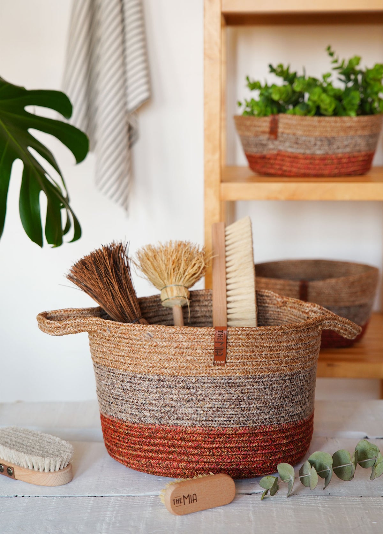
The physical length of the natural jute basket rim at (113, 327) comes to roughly 426 mm.
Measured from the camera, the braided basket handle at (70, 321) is 1085 mm away.
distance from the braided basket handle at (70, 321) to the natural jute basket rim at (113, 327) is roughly 59 mm
